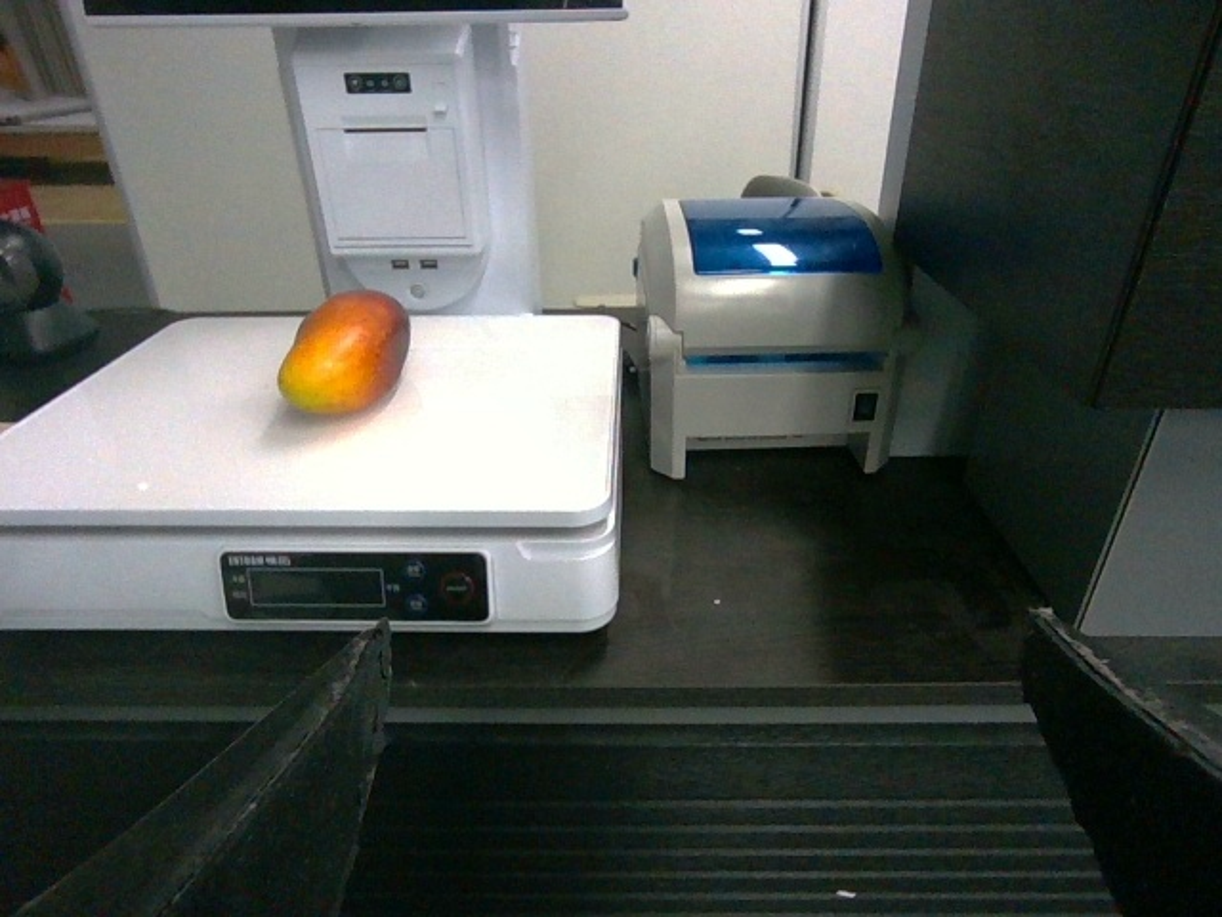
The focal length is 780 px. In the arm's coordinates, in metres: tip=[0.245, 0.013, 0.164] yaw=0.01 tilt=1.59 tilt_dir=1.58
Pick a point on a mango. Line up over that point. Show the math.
Mango: pixel (346, 352)
Spot straight below the gripper: below the image
Error right in the image ≈ -0.169 m
Error up in the image ≈ 0.329 m
Image right, in the arm's axes = (cos(yaw), sin(yaw)) = (cos(0.01), sin(0.01)) = (1.000, 0.010)
Image up, in the arm's axes = (-sin(yaw), cos(yaw)) = (-0.010, 1.000)
Move = error right * image right + error up * image up = -0.169 * (1.000, 0.010) + 0.329 * (-0.010, 1.000) = (-0.172, 0.327) m
Goal = tip + move = (0.245, 0.013) + (-0.172, 0.327) = (0.073, 0.340) m
Length of the move = sqrt((-0.172)^2 + 0.327^2) = 0.369 m
Lined up to begin with (within 0.02 m)? 0.369 >= 0.02, so no
